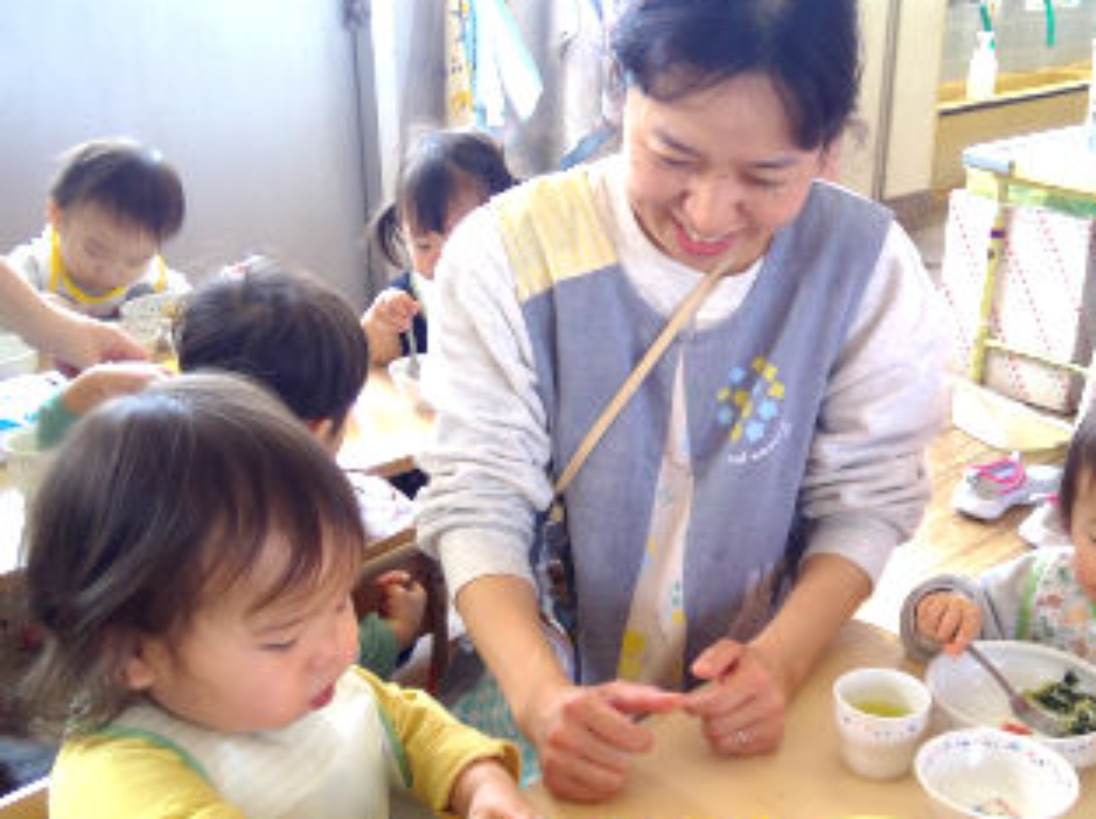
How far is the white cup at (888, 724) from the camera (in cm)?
108.1
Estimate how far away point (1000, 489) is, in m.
3.567
